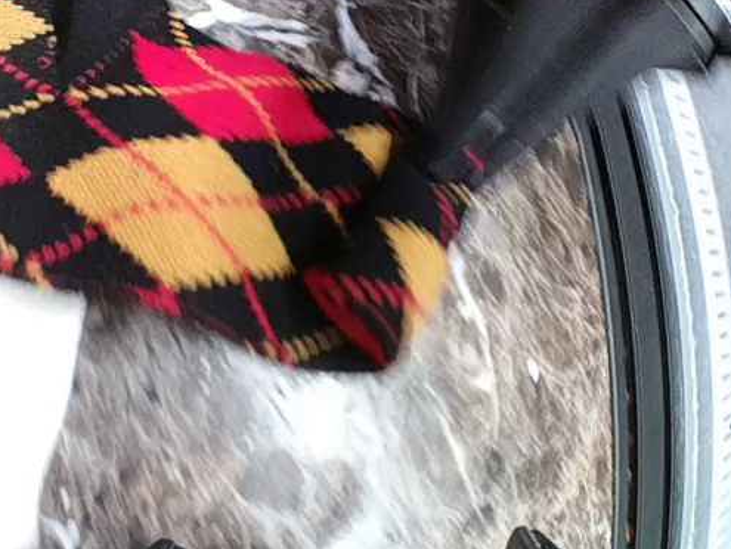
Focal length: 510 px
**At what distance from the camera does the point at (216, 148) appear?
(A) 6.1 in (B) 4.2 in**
B

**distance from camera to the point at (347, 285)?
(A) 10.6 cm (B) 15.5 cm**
A

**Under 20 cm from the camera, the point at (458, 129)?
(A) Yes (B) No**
A

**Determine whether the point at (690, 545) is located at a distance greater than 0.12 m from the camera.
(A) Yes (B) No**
A

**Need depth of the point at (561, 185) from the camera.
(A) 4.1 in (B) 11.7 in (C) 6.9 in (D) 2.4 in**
C

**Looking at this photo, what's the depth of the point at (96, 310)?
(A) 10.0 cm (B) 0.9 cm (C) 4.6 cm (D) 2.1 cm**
A

